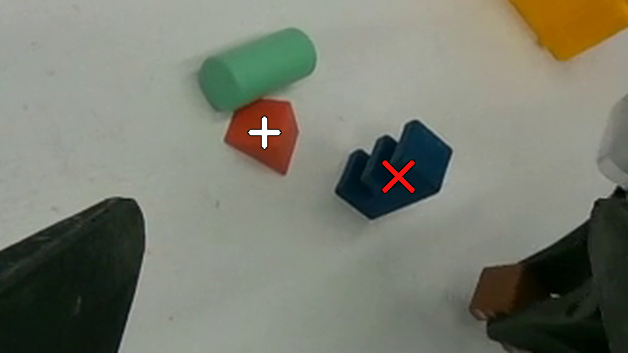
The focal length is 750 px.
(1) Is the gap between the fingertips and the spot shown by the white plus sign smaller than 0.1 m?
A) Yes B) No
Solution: B
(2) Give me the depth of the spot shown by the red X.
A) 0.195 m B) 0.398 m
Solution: B
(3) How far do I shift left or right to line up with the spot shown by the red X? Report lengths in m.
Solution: 0.009 m to the right.
